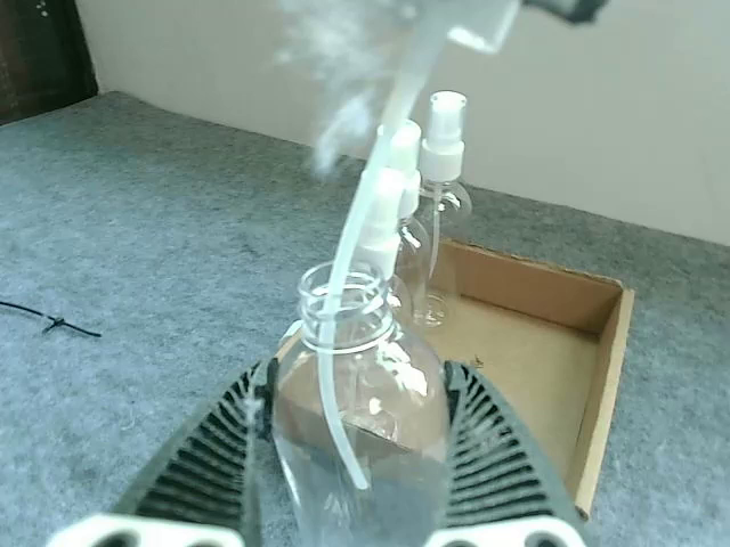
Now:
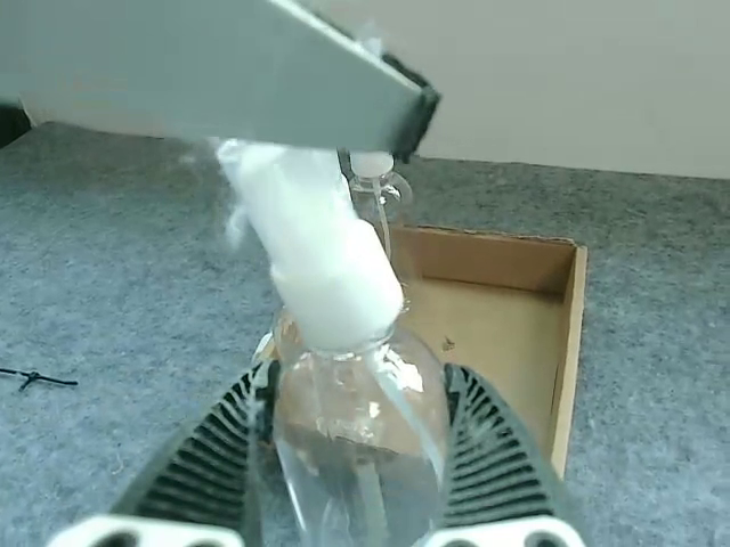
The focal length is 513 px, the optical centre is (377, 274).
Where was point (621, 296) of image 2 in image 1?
[657, 348]
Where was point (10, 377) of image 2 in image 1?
[36, 318]
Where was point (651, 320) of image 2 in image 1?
[687, 376]
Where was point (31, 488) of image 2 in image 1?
[38, 429]
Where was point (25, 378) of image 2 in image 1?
[50, 322]
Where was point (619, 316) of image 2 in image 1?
[654, 366]
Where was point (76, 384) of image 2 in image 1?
[100, 337]
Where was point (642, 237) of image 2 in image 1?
[685, 296]
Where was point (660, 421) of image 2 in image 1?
[688, 474]
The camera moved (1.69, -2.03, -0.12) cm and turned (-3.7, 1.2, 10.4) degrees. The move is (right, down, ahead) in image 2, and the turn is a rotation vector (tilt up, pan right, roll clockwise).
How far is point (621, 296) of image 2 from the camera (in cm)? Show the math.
Same point in image 1: (657, 348)
Lens distortion: small
Corrected for the turn = (657, 348) rotated by (3.7, -1.2, -10.4) degrees = (648, 264)
Shift in y = 264 − 296 = -32 px
Pixels from centre = 264 − 274 = -10 px
Depth = (focal length × move down − pixels from centre × move ahead) / shift = (513 × (-2.03) − (-10) × (-0.12)) / (-32) = (-1041.39 − 1.2) / (-32) = -1042.59 / (-32) = 32.6 cm
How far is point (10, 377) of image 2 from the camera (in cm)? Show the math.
Same point in image 1: (36, 318)
Lens distortion: small
Corrected for the turn = (36, 318) rotated by (3.7, -1.2, -10.4) degrees = (34, 347)
Shift in y = 347 − 377 = -30 px
Pixels from centre = 347 − 274 = 73 px
Depth = (focal length × move down − pixels from centre × move ahead) / shift = (513 × (-2.03) − 73 × (-0.12)) / (-30) = (-1041.39 − (-8.76)) / (-30) = -1032.63 / (-30) = 34.4 cm
